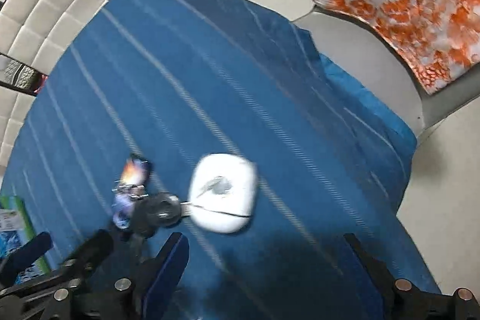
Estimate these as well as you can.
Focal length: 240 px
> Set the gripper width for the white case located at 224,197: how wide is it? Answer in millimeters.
Approx. 49 millimeters.
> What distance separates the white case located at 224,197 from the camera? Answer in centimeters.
Approx. 16.0 centimeters.
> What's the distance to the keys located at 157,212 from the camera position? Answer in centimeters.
Approx. 18.2 centimeters.
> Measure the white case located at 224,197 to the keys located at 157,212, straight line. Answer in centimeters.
Approx. 6.8 centimeters.
